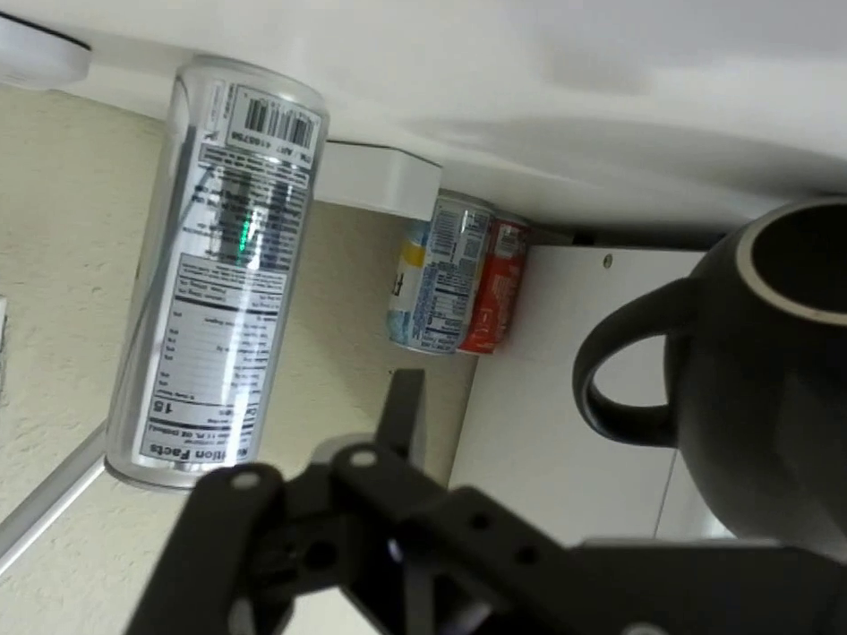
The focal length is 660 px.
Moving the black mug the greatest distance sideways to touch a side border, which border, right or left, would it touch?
Left.
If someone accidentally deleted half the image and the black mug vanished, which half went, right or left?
Right.
